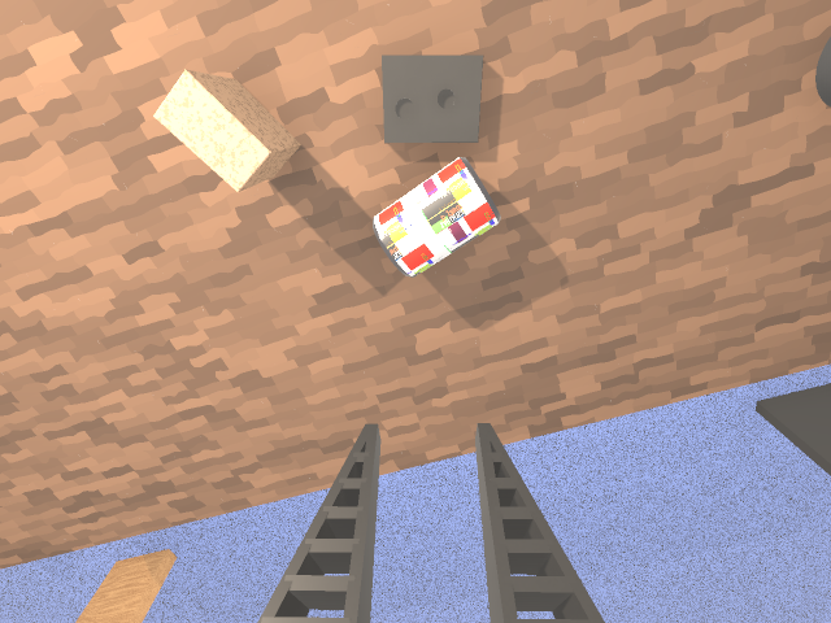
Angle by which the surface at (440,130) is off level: 0 deg
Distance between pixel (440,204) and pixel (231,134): 180 millimeters
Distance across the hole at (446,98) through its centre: 17 millimeters
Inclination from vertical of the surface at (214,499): 90 deg
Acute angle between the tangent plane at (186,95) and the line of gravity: 90 deg
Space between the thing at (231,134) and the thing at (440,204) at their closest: 99 millimeters
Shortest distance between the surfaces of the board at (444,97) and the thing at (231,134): 86 millimeters
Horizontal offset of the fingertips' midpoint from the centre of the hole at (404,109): 93 millimeters
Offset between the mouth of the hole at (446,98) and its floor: 5 millimeters
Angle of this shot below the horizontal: 64 deg
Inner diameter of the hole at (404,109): 18 millimeters
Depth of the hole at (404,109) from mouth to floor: 3 millimeters
